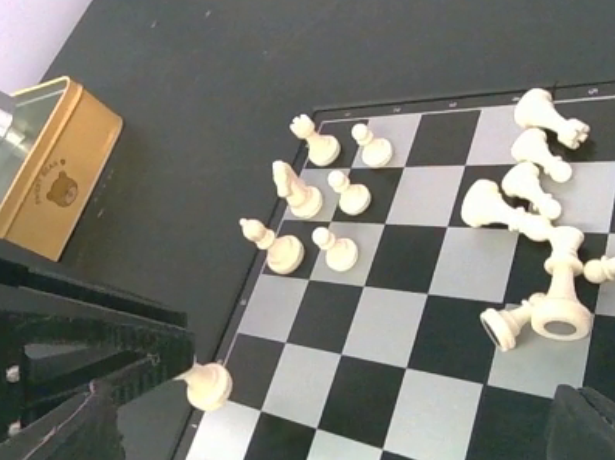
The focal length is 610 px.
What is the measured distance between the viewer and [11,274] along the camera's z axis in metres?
0.210

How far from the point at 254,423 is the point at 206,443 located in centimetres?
2.7

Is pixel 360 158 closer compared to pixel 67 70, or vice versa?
pixel 360 158

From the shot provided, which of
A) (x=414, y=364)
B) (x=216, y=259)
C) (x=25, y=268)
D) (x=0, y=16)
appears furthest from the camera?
(x=0, y=16)

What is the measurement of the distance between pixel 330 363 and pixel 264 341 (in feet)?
0.134

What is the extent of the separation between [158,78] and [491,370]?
410 mm

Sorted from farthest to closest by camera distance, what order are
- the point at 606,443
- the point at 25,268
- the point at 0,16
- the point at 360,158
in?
the point at 0,16 > the point at 360,158 > the point at 25,268 > the point at 606,443

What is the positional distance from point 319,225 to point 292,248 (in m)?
0.019

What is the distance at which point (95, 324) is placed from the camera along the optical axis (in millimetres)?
201

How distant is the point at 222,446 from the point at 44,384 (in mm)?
84

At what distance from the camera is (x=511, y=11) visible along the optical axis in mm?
322

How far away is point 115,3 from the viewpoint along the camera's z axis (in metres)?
0.692

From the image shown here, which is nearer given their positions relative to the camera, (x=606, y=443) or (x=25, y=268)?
(x=606, y=443)

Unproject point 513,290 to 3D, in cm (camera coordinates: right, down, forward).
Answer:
(7.7, 2.3, 22.6)

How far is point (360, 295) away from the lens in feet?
0.873

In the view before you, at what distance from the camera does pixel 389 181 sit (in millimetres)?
289

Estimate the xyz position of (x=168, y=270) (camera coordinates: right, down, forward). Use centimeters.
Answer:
(-8.7, 2.5, 38.0)

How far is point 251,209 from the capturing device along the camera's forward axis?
1.190 ft

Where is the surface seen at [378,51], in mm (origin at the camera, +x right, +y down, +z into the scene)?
(44, -110, 370)

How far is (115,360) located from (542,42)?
24.8 cm

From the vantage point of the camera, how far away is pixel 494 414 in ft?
0.684

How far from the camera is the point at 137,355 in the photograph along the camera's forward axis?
0.774ft

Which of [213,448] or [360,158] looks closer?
[213,448]
